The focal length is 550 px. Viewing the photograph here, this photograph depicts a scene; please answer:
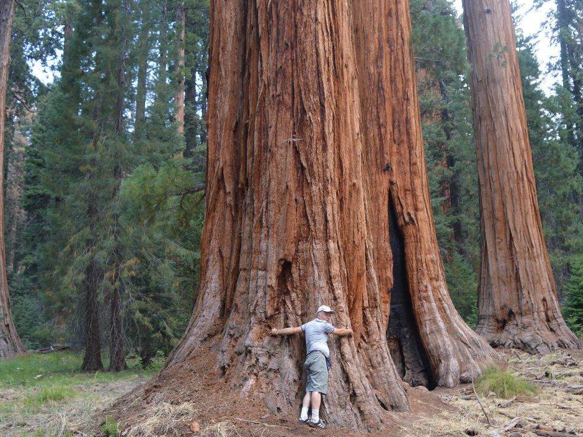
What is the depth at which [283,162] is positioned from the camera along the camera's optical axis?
565cm

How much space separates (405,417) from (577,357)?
5.91 meters

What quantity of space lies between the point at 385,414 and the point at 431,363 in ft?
9.70

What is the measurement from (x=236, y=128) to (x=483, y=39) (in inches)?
323

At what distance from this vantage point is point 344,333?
5282 millimetres

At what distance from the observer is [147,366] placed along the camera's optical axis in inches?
577

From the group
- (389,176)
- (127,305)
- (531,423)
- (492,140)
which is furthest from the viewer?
(127,305)

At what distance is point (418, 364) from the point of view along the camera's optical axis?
8291 millimetres

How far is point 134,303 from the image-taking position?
1388cm

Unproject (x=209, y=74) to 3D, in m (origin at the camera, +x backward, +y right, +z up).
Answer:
(-7.10, -1.02, 1.81)

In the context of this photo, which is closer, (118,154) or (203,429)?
(203,429)

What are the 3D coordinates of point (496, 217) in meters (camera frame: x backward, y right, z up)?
(-11.53, 4.35, 0.01)

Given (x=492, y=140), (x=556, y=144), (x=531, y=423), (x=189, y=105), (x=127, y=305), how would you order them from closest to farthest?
(x=531, y=423), (x=492, y=140), (x=127, y=305), (x=556, y=144), (x=189, y=105)

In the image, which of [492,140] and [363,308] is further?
[492,140]

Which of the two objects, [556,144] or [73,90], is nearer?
[73,90]

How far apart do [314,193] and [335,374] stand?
1776 mm

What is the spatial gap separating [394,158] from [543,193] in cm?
1435

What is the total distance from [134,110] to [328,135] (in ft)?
40.6

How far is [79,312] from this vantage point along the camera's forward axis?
15.5 metres

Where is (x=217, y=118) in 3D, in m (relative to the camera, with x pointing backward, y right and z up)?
(-6.79, -0.89, 1.20)

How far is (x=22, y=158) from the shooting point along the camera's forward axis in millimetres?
42320

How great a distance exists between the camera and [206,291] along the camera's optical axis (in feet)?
20.5

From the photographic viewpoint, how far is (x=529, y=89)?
20.1 metres
